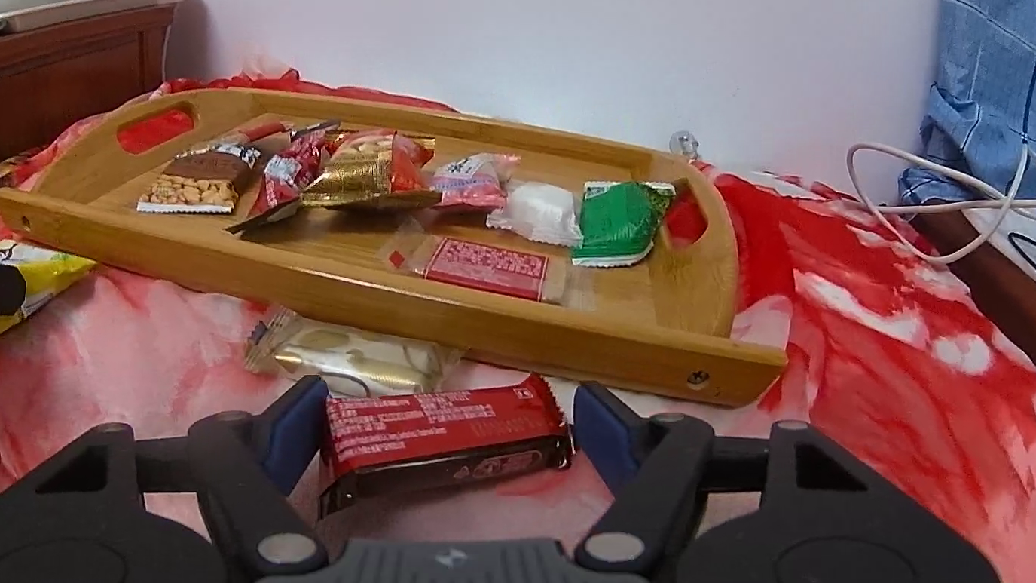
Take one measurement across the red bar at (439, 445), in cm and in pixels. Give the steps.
Real size ≈ 2.4 cm
Edge pixels: (428, 392), (448, 489)
Size in the image = √((448 − 428)² + (489 − 392)²) = 99 px
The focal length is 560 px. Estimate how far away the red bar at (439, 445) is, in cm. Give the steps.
Depth = focal length × real size ÷ size in the image = 560 × 2.4 ÷ 99 = 13.6 cm
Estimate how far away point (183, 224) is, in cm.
25.5
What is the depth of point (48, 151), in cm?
35.9
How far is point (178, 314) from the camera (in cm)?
20.1
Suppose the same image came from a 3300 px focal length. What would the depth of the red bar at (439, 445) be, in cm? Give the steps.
Depth = focal length × real size ÷ size in the image = 3300 × 2.4 ÷ 99 = 80.0 cm
